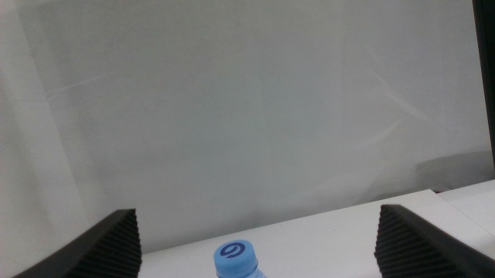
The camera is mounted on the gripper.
My fingers vs the bottle: how far apart, left to right? I need it in cm.
=> 0.7 cm to the left
Would the gripper still be short of the bottle after advancing 20 cm in the direction it points?
Options: No | Yes
=> No
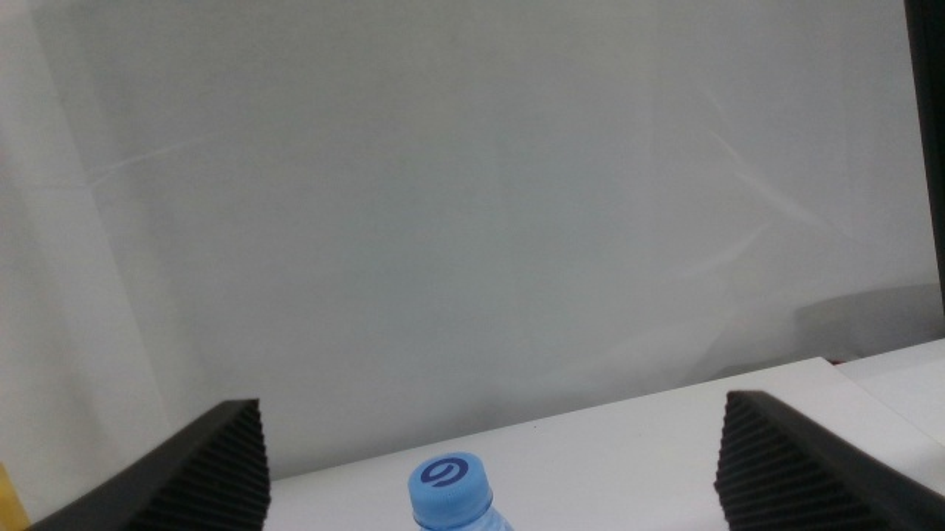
My fingers vs the bottle: how far apart, left to right? I need it in cm.
=> 1.4 cm to the left
Would the gripper still be short of the bottle after advancing 8 cm in the direction it points?
Options: Yes | No
=> Yes
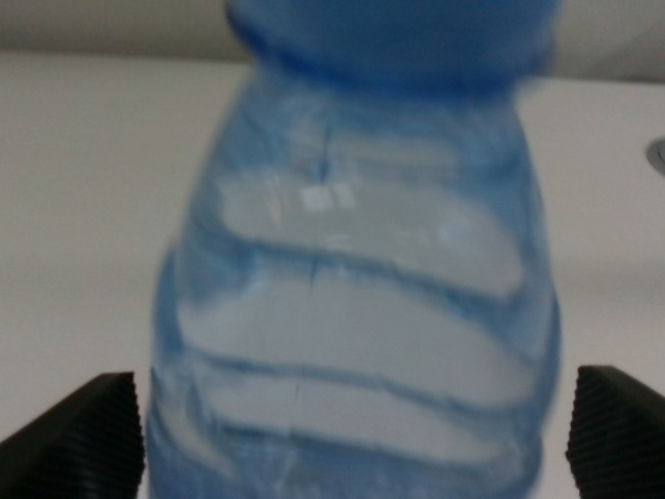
Would the gripper still be short of the bottle after advancing 8 cm in the direction it points?
Options: Yes | No
=> Yes
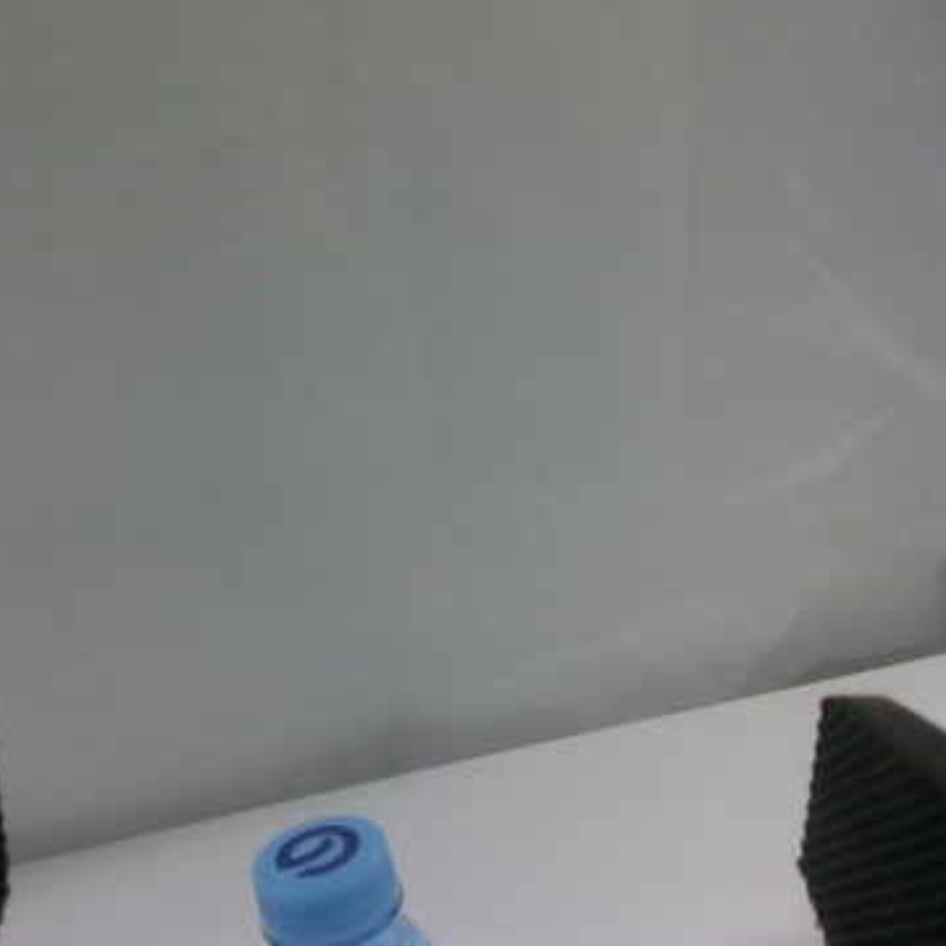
Would the gripper still be short of the blue cap after advancing 6.8 cm in the direction it points?
Options: Yes | No
=> Yes
